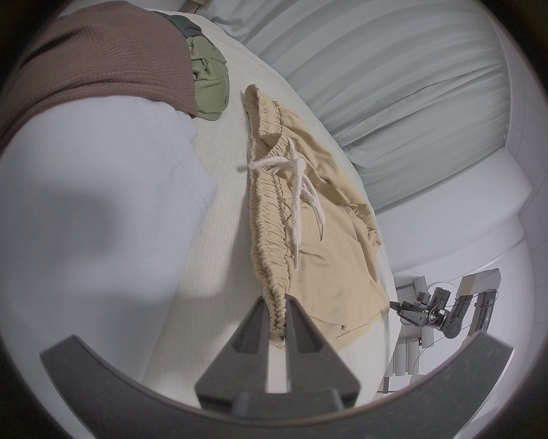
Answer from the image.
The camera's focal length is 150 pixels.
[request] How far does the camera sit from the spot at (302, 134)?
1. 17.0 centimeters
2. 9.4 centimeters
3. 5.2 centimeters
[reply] 1
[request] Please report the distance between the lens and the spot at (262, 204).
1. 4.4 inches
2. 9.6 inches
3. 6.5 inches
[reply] 1
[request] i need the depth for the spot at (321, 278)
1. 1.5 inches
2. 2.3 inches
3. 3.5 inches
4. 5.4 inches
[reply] 4
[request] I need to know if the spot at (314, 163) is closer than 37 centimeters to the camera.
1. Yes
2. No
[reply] 1
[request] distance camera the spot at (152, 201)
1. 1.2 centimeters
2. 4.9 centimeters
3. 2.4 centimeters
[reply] 2
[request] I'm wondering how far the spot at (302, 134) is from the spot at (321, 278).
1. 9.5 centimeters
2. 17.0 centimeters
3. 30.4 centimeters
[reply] 2
